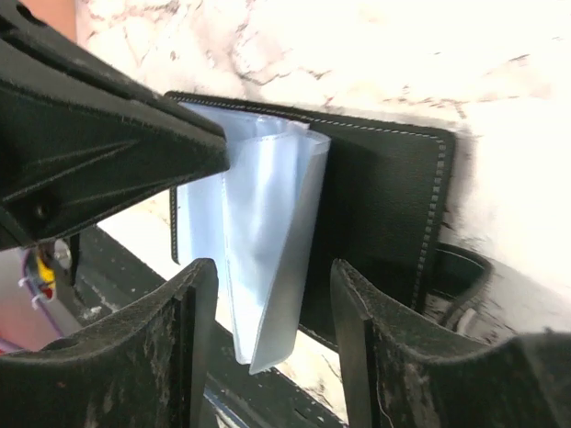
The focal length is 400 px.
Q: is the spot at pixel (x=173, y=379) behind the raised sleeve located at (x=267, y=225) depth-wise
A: no
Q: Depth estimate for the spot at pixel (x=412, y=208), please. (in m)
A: 0.142
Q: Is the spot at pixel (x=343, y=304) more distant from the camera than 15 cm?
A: no
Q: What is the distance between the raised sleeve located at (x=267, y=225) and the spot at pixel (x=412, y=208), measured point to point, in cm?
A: 5.5
